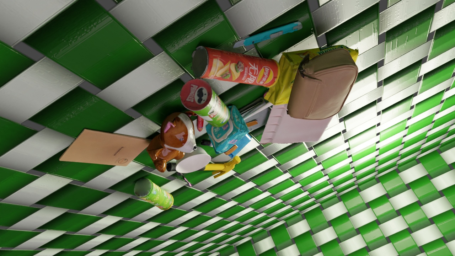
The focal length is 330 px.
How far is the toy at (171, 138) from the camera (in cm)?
89.2
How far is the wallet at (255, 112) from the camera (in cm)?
102.7
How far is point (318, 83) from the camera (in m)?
0.76
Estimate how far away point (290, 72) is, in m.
0.86
